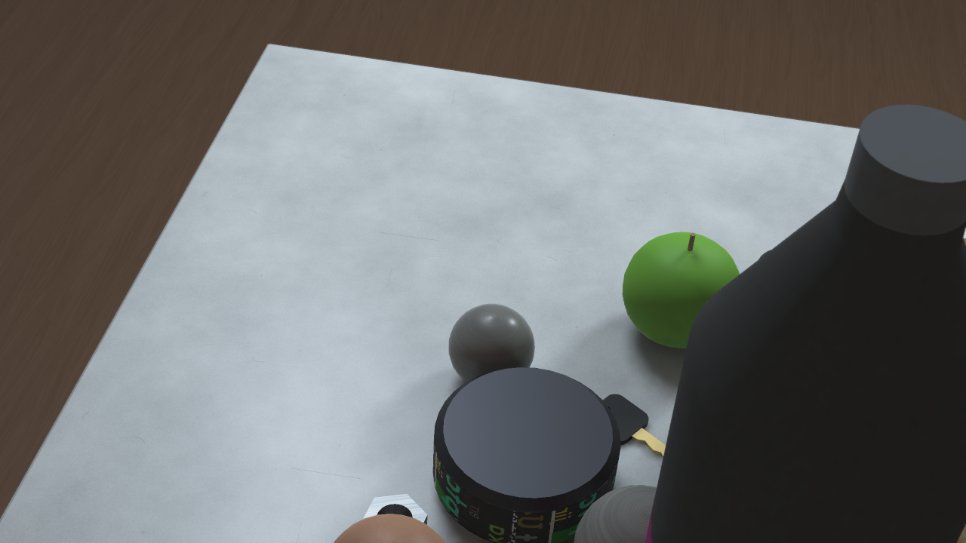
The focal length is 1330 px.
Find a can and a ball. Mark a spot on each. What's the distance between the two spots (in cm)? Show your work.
Can: at (524, 455), depth: about 59.1 cm
Ball: at (490, 341), depth: about 63.7 cm
Difference across the image: about 5.0 cm
Depth difference = 63.7 - 59.1 = 4.6 cm
Distance = sqrt(difference across the image^2 + depth difference^2) = sqrt(5.0^2 + 4.6^2) = 6.8 cm
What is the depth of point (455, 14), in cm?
204.8
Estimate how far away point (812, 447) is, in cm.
33.2
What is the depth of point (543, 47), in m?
1.991
